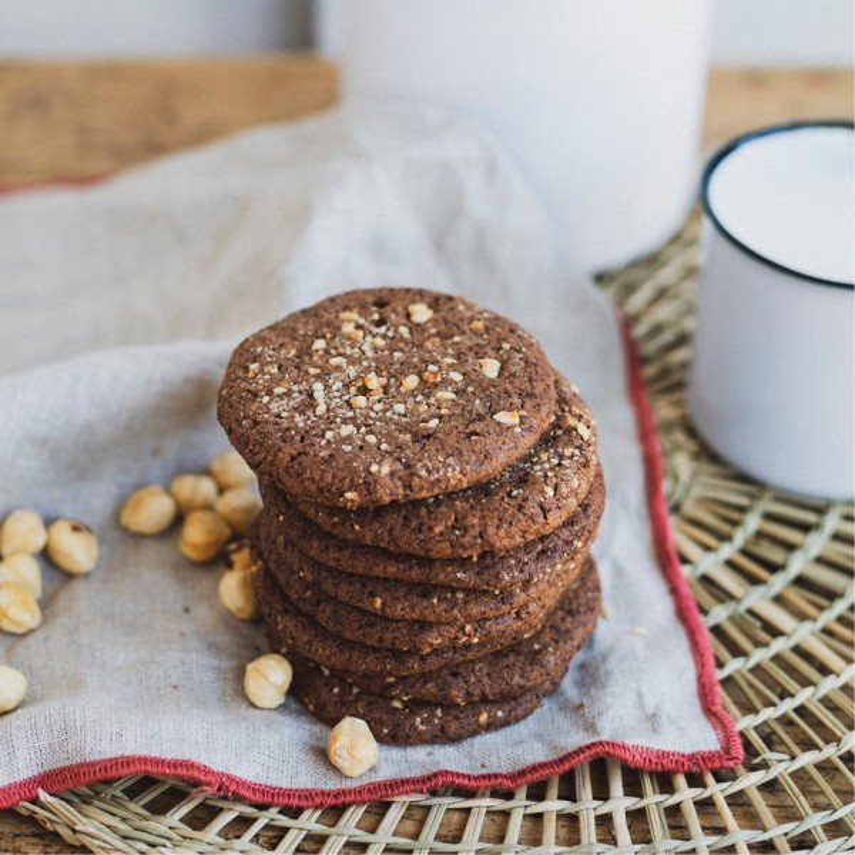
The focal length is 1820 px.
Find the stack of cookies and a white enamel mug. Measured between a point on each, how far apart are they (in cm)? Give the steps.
Stack of cookies: pixel (415, 512), depth ≈ 39.2 cm
White enamel mug: pixel (780, 309), depth ≈ 46.2 cm
Offset across the image ≈ 10.4 cm
Depth offset = 46.2 − 39.2 = 7.0 cm
Straight-line distance = √(offset across the image² + depth offset²) = √(10.4² + 7.0²) = 12.5 cm
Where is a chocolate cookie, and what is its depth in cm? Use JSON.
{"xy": [386, 396], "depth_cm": 41.0}
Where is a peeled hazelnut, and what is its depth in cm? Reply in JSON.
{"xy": [352, 747], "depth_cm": 40.9}
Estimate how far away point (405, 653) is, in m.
0.410
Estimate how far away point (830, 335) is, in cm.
45.8
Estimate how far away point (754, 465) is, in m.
0.496
